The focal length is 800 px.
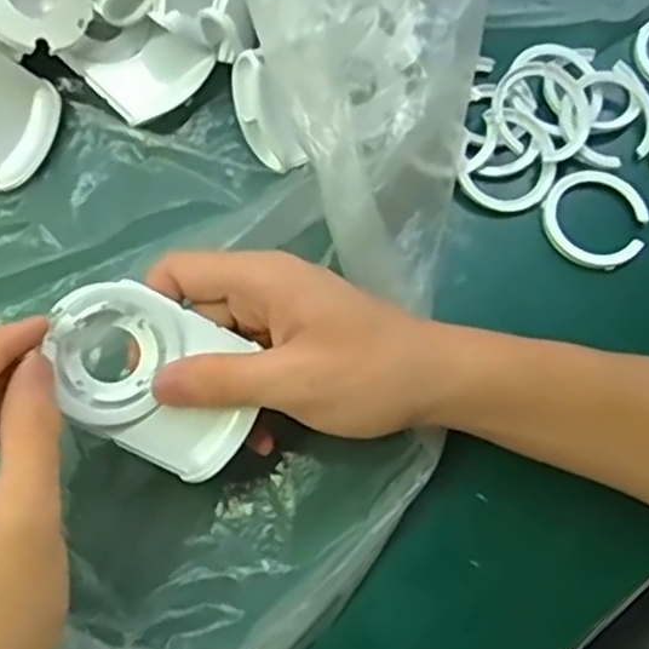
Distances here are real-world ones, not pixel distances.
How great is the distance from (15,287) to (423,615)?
23.1cm

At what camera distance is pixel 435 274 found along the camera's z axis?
380 millimetres

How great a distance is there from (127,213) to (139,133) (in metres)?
0.041

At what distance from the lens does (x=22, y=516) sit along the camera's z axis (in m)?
0.242

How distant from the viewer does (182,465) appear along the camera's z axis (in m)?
0.304

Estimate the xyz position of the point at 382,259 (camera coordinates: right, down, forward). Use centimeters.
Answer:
(2.6, -2.9, 36.1)

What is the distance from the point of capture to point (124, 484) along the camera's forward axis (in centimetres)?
32.6

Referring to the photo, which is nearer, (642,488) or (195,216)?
(642,488)

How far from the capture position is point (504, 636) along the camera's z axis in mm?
328

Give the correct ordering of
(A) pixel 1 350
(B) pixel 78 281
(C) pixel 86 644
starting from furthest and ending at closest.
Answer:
(B) pixel 78 281 → (C) pixel 86 644 → (A) pixel 1 350

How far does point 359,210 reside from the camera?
35.6 cm

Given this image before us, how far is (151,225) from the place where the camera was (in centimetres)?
37.3

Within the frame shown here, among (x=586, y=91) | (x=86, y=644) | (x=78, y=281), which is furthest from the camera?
(x=586, y=91)

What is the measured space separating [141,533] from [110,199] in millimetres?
159

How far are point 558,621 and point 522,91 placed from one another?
25.6 centimetres

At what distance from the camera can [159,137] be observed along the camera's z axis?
1.264 feet

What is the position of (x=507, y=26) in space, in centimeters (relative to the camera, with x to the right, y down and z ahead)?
(9.9, -16.1, 42.7)

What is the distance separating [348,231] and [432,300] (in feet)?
0.174

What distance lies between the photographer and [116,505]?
0.324 m

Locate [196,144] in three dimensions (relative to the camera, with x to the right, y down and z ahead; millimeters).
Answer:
(-64, -90, 395)

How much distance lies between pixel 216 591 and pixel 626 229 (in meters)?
0.256

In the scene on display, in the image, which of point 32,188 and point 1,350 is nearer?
point 1,350

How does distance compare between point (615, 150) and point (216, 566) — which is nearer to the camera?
point (216, 566)
